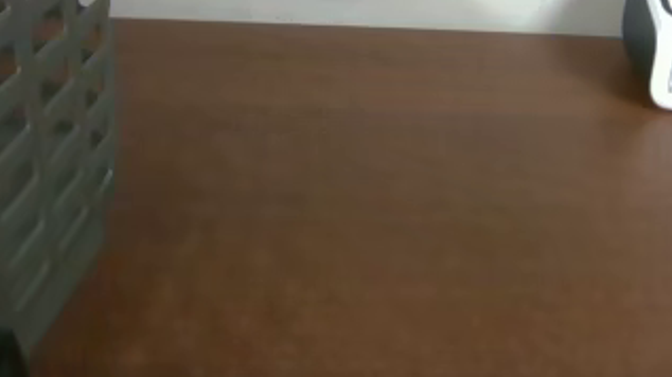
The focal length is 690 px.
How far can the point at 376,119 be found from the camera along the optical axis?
0.485 meters

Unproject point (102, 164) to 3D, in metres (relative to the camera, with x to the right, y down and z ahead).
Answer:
(-0.118, -0.013, 0.355)

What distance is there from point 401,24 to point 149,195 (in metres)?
0.307

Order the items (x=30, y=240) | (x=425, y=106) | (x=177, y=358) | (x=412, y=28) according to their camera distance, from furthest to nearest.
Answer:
(x=412, y=28) > (x=425, y=106) > (x=177, y=358) > (x=30, y=240)

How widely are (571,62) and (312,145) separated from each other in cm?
24.8

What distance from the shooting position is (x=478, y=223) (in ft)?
1.282

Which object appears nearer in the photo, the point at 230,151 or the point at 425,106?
the point at 230,151

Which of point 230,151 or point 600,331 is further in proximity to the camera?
point 230,151

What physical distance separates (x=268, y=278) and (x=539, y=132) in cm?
22.3

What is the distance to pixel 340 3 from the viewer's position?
61.0 cm

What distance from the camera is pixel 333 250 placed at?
374 mm

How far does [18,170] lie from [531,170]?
0.963ft

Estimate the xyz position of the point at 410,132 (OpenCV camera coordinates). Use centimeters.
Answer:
(5.1, -3.9, 46.9)

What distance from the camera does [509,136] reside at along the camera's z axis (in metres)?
0.466

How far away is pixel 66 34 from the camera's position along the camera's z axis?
0.274 m

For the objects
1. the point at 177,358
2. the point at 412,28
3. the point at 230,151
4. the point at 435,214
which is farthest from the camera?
the point at 412,28

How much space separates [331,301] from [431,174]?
0.404 ft

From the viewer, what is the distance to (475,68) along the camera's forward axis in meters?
0.548

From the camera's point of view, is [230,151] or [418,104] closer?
[230,151]

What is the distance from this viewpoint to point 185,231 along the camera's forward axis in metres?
0.388

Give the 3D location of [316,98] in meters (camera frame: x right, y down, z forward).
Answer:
(-0.014, -0.067, 0.508)

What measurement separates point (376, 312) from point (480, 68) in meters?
0.279

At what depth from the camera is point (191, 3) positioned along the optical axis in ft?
2.036
